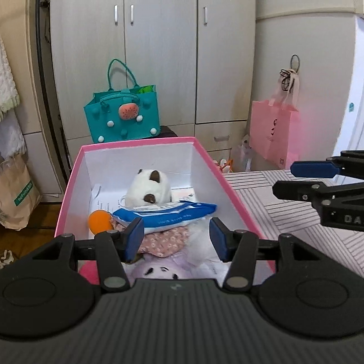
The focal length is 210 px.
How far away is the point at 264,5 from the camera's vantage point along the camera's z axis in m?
0.763

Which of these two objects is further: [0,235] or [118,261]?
[0,235]

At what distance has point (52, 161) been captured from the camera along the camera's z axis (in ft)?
3.582

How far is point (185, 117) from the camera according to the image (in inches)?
42.64

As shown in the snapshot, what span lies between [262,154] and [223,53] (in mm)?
559

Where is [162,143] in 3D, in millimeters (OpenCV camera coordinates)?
(-34, -67, 362)

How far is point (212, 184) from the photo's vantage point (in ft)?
1.011

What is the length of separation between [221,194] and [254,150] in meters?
0.870

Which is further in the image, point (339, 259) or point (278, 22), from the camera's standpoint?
point (278, 22)

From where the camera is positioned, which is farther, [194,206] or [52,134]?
[52,134]

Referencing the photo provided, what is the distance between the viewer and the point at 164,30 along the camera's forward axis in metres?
0.781

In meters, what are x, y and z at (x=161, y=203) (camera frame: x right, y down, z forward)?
(-0.032, 0.033, 0.320)

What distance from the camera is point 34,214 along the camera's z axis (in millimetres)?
1154

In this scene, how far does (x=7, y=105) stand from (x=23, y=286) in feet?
3.552

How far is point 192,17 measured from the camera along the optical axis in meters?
0.775

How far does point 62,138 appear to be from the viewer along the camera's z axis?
99.1 centimetres

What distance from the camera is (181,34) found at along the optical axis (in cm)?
81.3

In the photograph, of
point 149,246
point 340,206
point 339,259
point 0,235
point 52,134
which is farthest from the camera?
point 0,235

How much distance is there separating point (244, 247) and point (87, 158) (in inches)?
12.84

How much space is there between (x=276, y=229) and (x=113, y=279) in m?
0.342

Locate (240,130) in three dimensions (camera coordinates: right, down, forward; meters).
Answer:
(0.366, -0.316, 1.238)

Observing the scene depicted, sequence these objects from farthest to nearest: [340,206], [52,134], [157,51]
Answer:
[157,51]
[52,134]
[340,206]

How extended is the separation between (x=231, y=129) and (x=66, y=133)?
0.934 m
